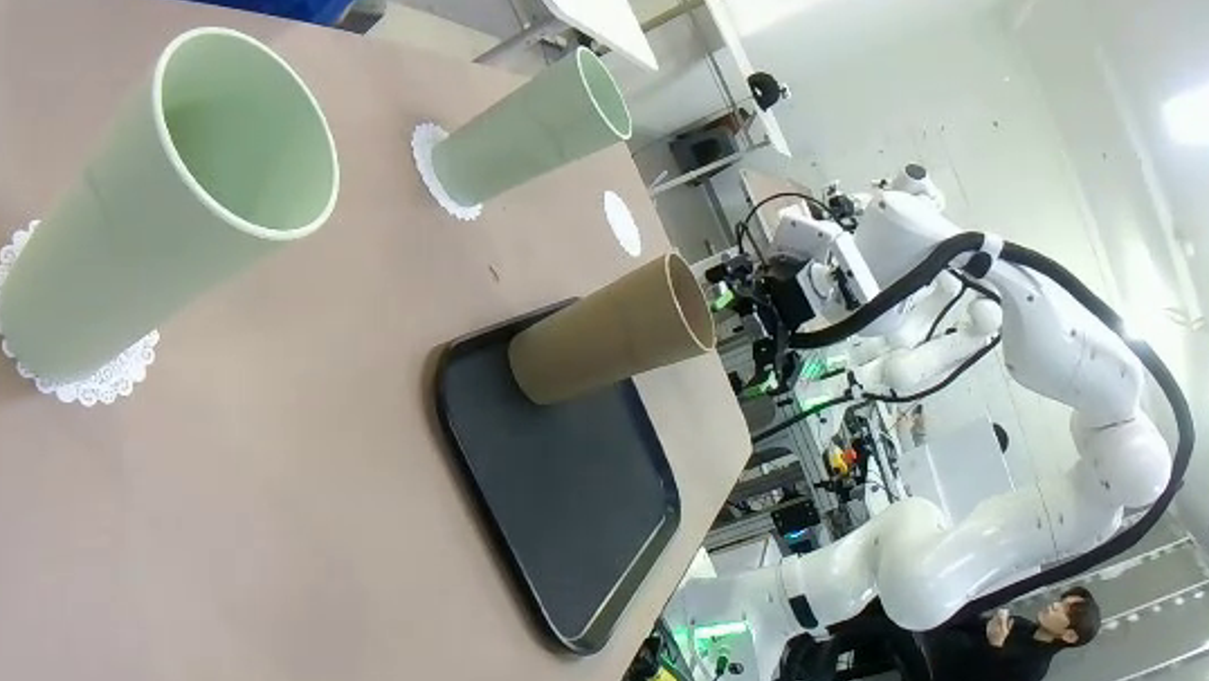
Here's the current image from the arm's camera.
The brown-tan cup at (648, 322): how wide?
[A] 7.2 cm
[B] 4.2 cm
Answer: A
